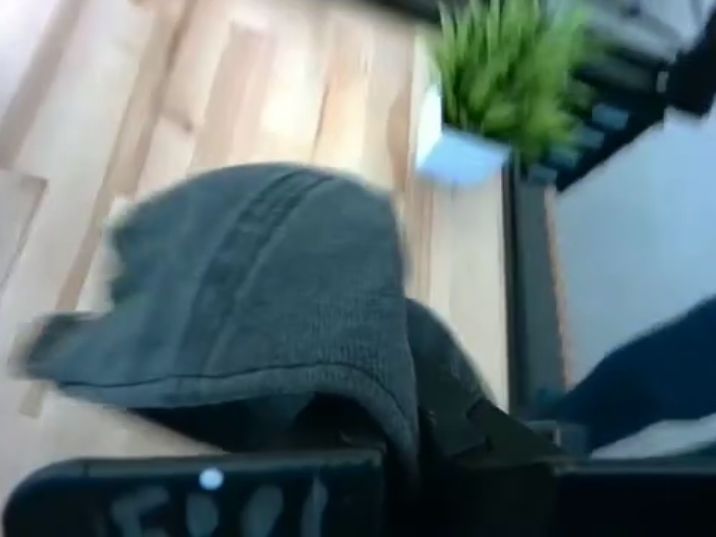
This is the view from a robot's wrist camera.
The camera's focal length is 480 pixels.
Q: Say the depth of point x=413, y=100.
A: About 547 mm from the camera.
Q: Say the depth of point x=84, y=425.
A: About 306 mm from the camera.
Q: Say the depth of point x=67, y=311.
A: About 334 mm from the camera.
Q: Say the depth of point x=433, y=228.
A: About 475 mm from the camera.
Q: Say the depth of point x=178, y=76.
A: About 456 mm from the camera.
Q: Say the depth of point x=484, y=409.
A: About 71 mm from the camera.
